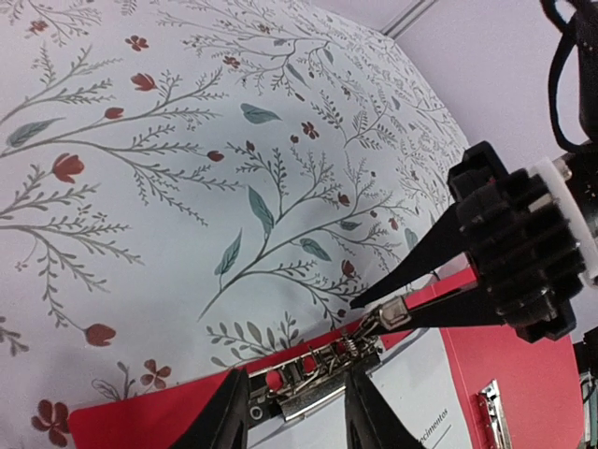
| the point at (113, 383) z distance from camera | 94 millimeters |
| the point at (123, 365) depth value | 100 millimeters |
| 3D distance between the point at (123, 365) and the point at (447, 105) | 728 millimeters |
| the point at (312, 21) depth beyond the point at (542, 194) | 304 millimeters |
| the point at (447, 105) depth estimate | 624 millimeters |
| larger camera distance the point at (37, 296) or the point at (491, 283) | the point at (37, 296) |
